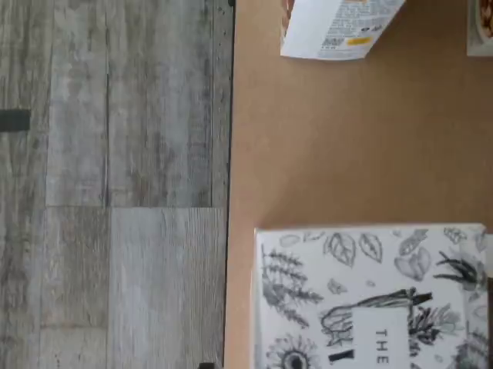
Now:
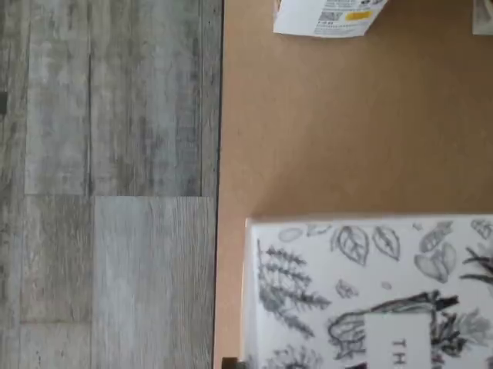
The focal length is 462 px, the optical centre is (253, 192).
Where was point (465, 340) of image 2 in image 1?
[438, 331]
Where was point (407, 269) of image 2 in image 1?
[388, 270]
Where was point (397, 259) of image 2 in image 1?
[379, 261]
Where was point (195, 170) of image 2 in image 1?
[205, 183]
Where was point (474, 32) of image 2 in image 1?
[468, 54]
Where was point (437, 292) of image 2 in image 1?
[414, 289]
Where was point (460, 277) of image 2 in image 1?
[433, 277]
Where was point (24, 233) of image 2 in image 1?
[45, 242]
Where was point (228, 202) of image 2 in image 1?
[237, 213]
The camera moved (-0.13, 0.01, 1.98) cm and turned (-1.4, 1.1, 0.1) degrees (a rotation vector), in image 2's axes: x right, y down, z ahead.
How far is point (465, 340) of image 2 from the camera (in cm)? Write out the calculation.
In image 1: (438, 331)
Lens distortion: small
Corrected for the turn = (438, 331) rotated by (1.4, -1.1, -0.1) degrees = (427, 317)
Disparity in x = 427 - 465 = -38 px
Pixels from centre = 427 - 253 = 174 px
Depth = (focal length · move right - pixels from centre · move ahead) / disparity = (462 · (-0.13) - 174 · 1.98) / (-38) = (-60.06 - 344.52) / (-38) = -404.58 / (-38) = 10.6 cm
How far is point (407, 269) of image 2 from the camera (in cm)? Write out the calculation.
In image 1: (388, 270)
Lens distortion: small
Corrected for the turn = (388, 270) rotated by (1.4, -1.1, -0.1) degrees = (378, 258)
Disparity in x = 378 - 407 = -29 px
Pixels from centre = 378 - 253 = 125 px
Depth = (focal length · move right - pixels from centre · move ahead) / disparity = (462 · (-0.13) - 125 · 1.98) / (-29) = (-60.06 - 247.5) / (-29) = -307.56 / (-29) = 10.6 cm
